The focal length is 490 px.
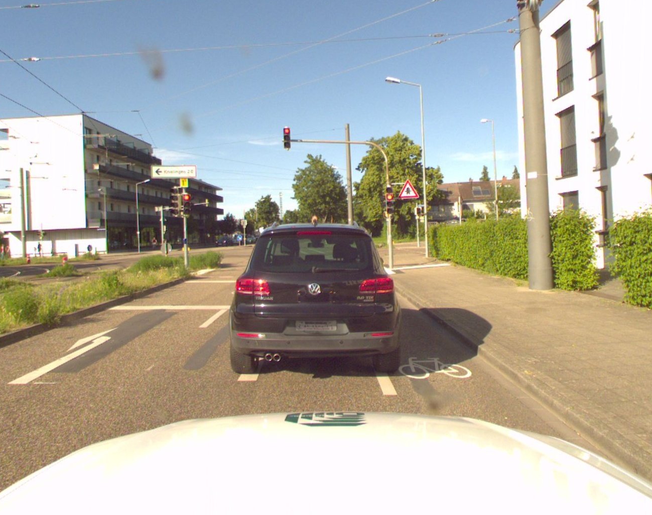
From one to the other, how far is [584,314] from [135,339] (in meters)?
6.80

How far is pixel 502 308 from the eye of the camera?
8636 mm

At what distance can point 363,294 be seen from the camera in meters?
4.78

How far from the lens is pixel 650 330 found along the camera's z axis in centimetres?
638

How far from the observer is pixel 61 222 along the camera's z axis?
56169mm

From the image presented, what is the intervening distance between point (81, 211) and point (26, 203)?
6.64 meters

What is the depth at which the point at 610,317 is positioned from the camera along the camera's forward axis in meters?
7.39

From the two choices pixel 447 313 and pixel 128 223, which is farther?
pixel 128 223

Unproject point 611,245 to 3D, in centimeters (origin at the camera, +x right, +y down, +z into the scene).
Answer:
(512, -23, 883)

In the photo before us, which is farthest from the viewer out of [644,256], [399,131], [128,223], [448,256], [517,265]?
[128,223]

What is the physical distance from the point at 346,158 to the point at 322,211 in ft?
61.5

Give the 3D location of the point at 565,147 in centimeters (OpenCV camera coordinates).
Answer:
(848, -389, 1717)

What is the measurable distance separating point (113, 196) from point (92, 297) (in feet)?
177

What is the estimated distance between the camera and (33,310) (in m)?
8.11

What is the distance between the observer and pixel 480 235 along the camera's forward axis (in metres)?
15.6

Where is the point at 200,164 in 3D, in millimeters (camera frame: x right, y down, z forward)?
(-5190, -3795, 19719)

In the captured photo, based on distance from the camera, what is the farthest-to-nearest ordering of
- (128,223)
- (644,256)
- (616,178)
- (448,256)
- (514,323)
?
(128,223), (448,256), (616,178), (644,256), (514,323)

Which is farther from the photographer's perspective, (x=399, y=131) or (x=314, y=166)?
(x=314, y=166)

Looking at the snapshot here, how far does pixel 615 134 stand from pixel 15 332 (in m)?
15.4

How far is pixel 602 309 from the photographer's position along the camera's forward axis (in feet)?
26.2

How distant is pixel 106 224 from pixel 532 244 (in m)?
54.5

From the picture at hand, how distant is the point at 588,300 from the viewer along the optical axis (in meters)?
8.89

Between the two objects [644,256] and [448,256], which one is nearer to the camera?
[644,256]
